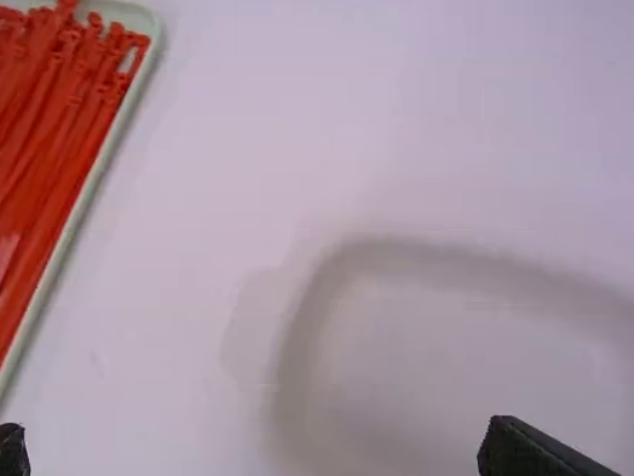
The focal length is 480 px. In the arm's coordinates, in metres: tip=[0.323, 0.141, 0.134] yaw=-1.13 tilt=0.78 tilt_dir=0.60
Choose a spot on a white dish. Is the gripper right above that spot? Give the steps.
White dish: pixel (447, 365)
Spot straight below the gripper: (310, 435)
Gap right in the image ≈ 0.074 m
Gap up in the image ≈ 0.036 m
Image right, in the arm's axes = (cos(yaw), sin(yaw)) = (cos(-1.13), sin(-1.13)) = (0.427, -0.904)
Image up, in the arm's axes = (-sin(yaw), cos(yaw)) = (0.904, 0.427)
Move = gap right · image right + gap up · image up = 0.074 · (0.427, -0.904) + 0.036 · (0.904, 0.427) = (0.064, -0.052) m
Goal = tip + move = (0.323, 0.141) + (0.064, -0.052) = (0.387, 0.089) m
Length of the move = √(0.064² + (-0.052)²) = 0.082 m
Lined up (within 0.02 m)? 0.082 ≥ 0.02, so no
